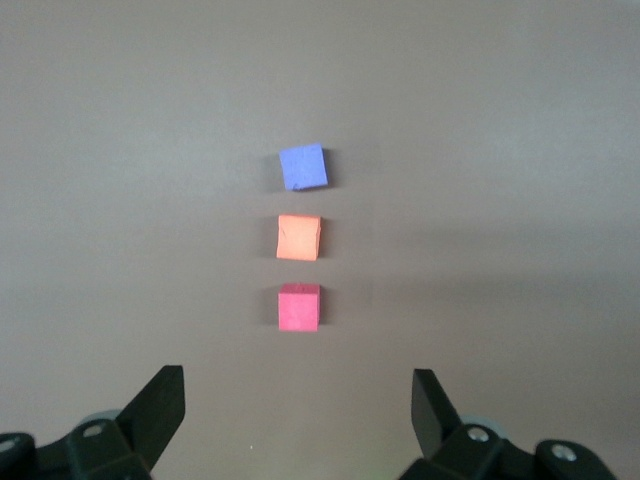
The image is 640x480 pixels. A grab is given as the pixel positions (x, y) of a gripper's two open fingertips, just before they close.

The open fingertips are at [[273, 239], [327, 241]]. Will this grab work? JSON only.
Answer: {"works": true}

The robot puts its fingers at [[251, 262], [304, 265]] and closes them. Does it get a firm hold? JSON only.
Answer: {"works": false, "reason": "slips"}

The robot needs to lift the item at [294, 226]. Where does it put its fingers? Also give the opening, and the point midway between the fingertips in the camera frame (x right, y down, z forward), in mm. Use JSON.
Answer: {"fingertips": [[274, 233], [325, 238]], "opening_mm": 80, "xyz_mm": [-36, -13, 608]}

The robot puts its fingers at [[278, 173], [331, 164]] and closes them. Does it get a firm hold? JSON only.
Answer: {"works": true}

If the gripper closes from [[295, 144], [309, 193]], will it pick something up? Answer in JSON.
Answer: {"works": true}

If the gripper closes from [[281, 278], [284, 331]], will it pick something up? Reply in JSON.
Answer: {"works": true}

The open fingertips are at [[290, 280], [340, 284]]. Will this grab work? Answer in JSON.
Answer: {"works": false, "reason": "slips"}

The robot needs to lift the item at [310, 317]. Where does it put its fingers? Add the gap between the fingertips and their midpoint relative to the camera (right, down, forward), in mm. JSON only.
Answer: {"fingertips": [[275, 305], [325, 306]], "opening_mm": 80, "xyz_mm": [-36, 98, 621]}

